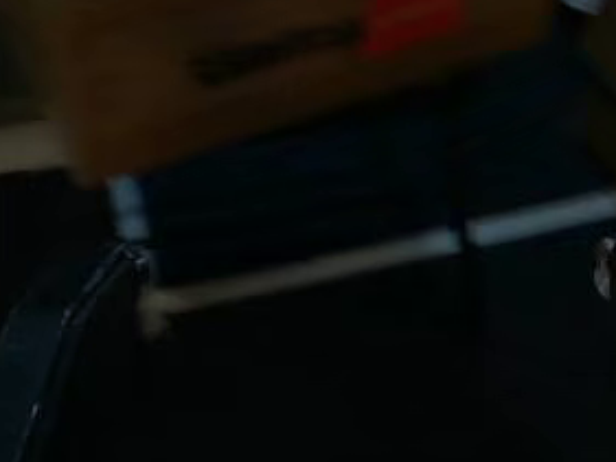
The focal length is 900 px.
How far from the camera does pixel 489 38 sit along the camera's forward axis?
795 mm

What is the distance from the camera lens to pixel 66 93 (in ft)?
2.035

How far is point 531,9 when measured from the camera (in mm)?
796

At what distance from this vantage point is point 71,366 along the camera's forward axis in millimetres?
81

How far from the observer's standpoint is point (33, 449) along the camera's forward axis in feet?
0.240

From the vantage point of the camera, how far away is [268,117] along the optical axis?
0.732 m

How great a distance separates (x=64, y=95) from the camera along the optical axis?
2.045 ft

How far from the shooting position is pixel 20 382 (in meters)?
0.079
